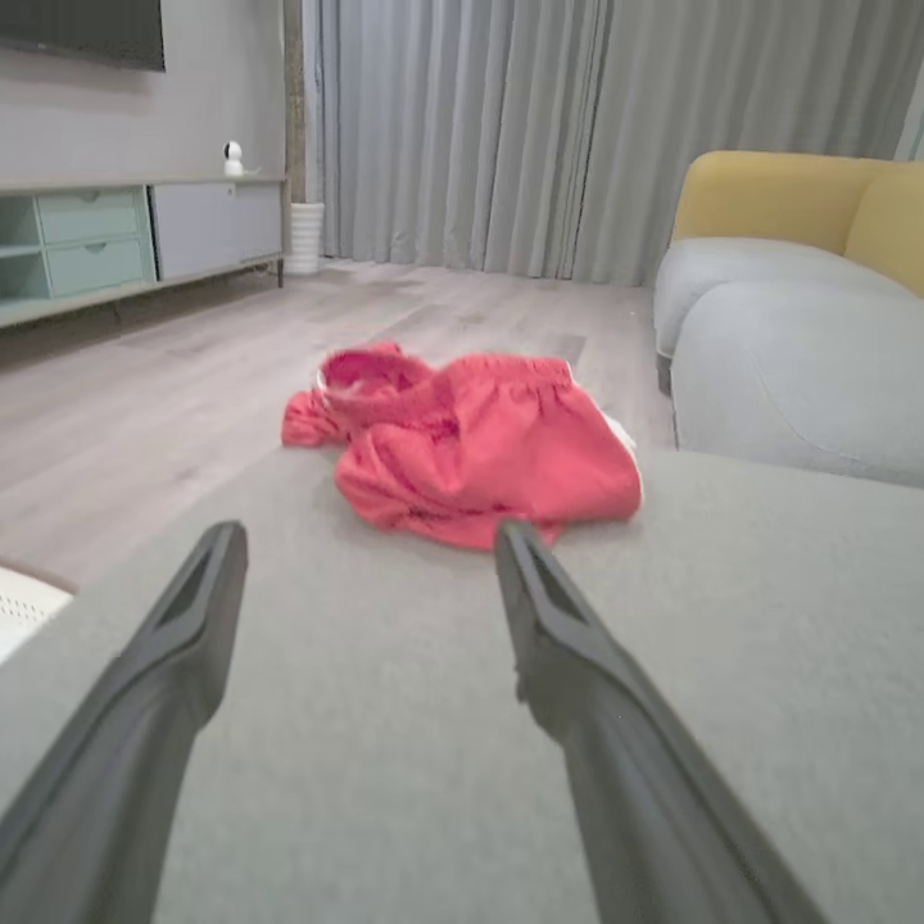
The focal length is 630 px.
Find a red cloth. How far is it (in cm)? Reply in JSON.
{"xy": [484, 440], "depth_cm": 34.9}
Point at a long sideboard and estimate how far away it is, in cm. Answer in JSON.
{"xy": [16, 254], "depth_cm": 182.5}
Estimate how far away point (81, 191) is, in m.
1.874
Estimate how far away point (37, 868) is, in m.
0.053
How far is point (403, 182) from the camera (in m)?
3.752
